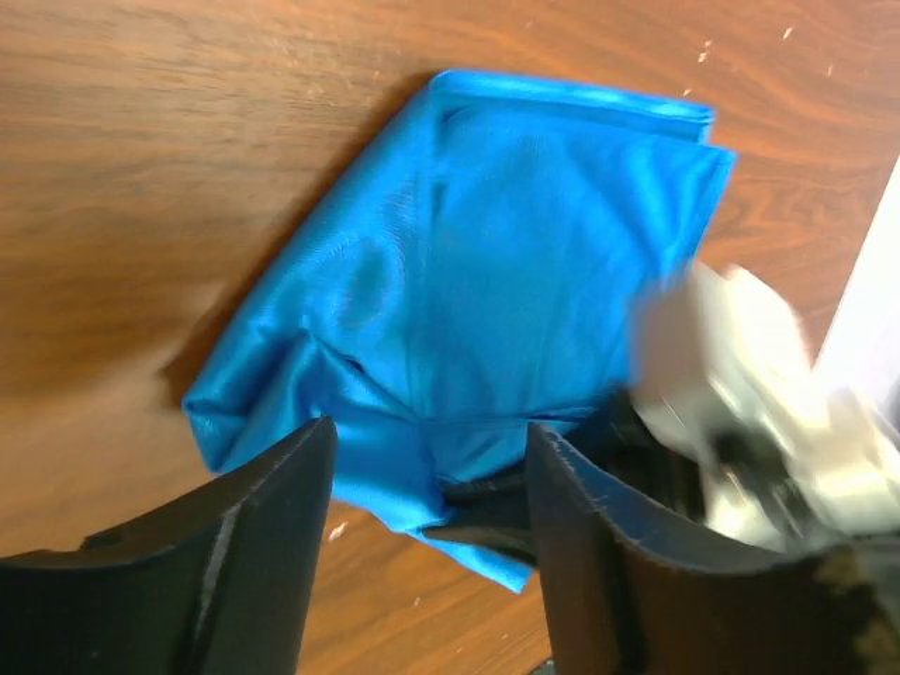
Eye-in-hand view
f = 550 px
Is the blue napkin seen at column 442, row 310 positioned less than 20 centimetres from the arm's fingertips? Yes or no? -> Yes
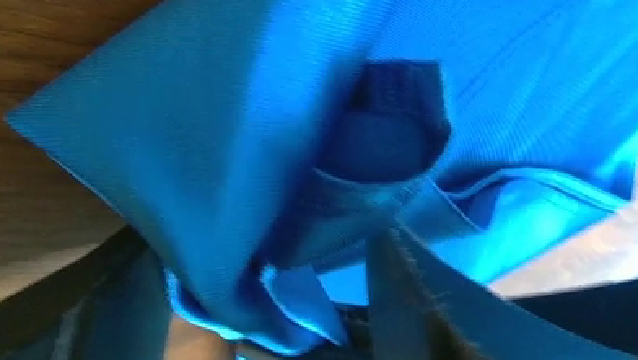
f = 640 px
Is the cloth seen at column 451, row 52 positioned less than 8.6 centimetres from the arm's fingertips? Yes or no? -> Yes
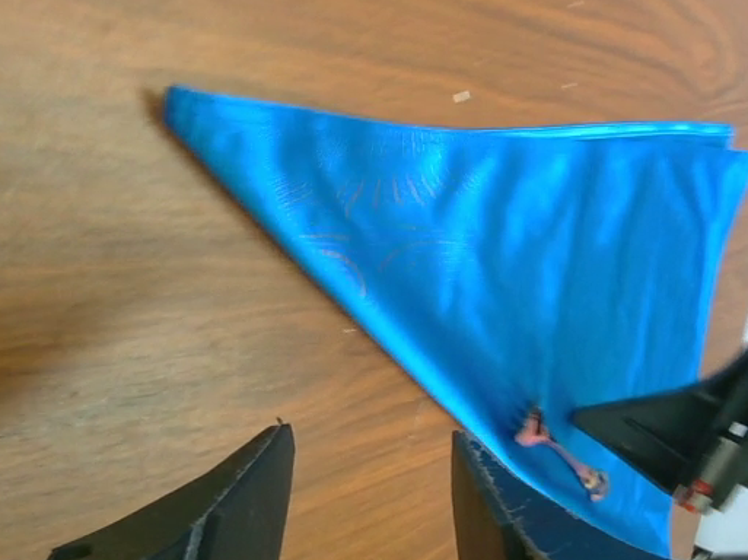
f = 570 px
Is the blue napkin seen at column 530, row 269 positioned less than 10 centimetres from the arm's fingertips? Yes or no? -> No
